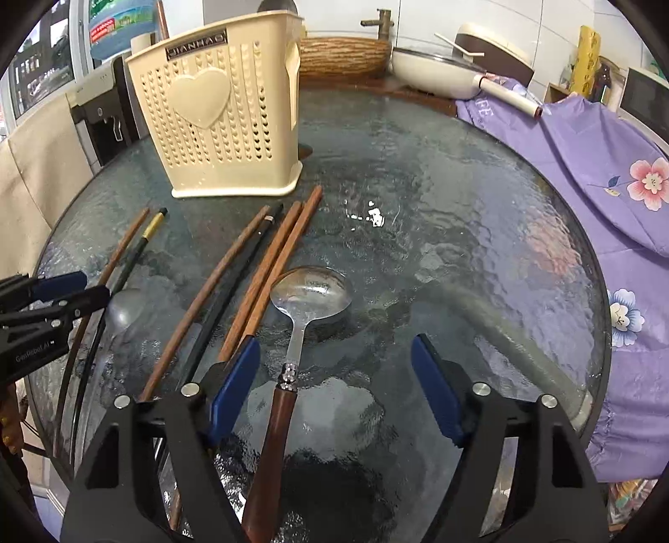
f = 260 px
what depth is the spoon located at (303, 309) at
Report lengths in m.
0.140 m
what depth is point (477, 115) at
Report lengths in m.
0.516 m
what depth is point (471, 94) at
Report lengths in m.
0.506 m
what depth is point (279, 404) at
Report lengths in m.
0.101 m
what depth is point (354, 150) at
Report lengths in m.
0.283 m
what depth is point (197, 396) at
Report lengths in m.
0.066 m
